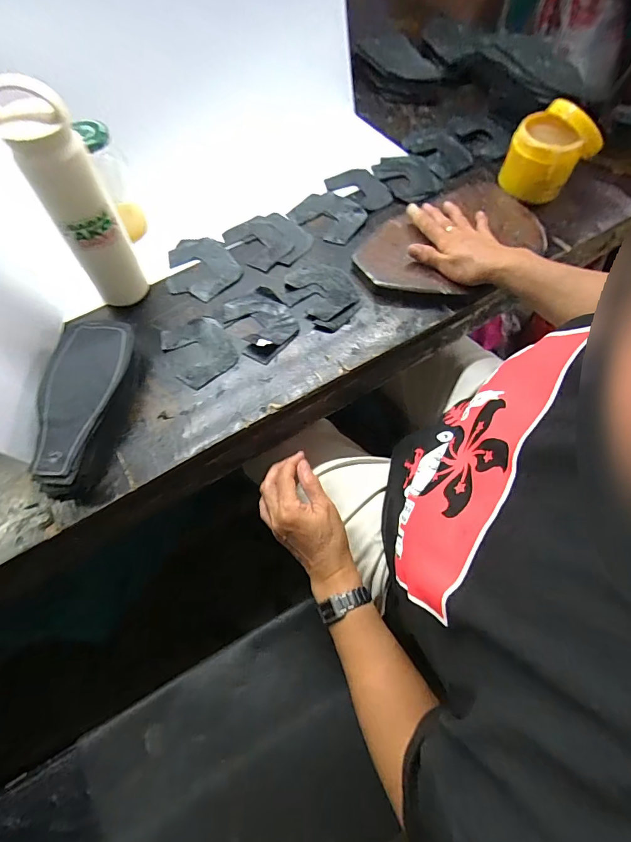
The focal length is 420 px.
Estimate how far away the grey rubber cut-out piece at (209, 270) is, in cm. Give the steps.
Edges: (170, 268), (241, 268)
True size ≈ 10.1 cm
Apparent size = 241 − 170 = 71 px
Depth = focal length × true size / apparent size = 420 × 10.1 / 71 = 59.7 cm
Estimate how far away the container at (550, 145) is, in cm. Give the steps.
Edges: (584, 111), (505, 193)
True size ≈ 16.8 cm
Apparent size = √((584 − 505)² + (193 − 111)²) = 114 px
Depth = focal length × true size / apparent size = 420 × 16.8 / 114 = 61.9 cm
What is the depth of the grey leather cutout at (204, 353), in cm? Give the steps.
Edges: (186, 322), (215, 379)
True size ≈ 8.0 cm
Apparent size = √((215 − 186)² + (379 − 322)²) = 64 px
Depth = focal length × true size / apparent size = 420 × 8.0 / 64 = 52.5 cm
